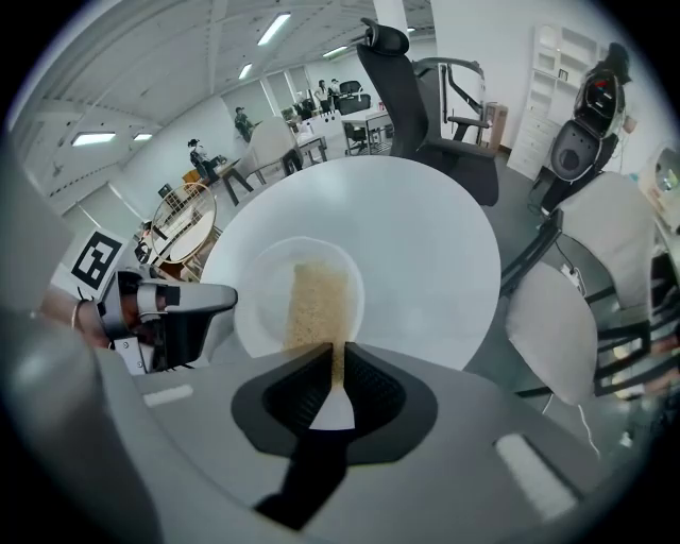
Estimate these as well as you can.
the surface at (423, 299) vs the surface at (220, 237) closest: the surface at (423, 299)
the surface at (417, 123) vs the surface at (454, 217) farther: the surface at (417, 123)
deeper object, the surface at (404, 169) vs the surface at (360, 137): the surface at (360, 137)
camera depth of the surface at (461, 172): 51.9cm
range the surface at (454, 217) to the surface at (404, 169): 16.2cm
